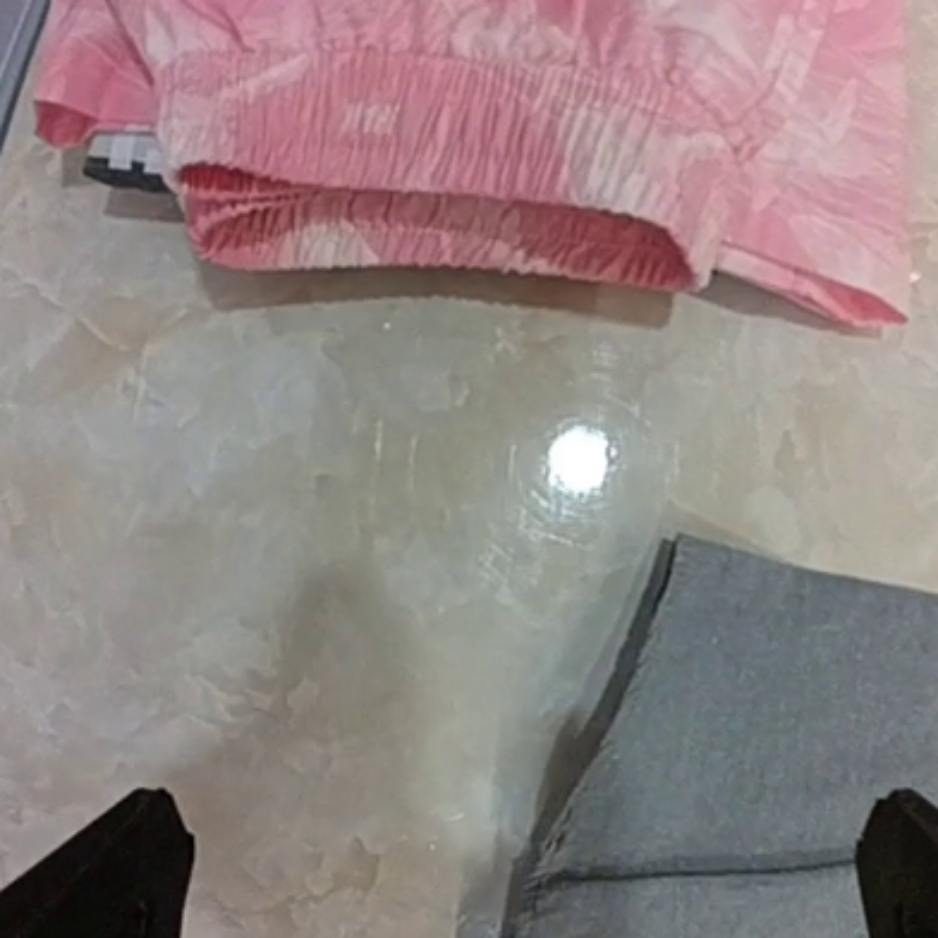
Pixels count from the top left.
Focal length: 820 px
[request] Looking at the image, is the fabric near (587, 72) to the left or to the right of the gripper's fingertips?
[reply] right
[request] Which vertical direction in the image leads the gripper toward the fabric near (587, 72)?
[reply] up
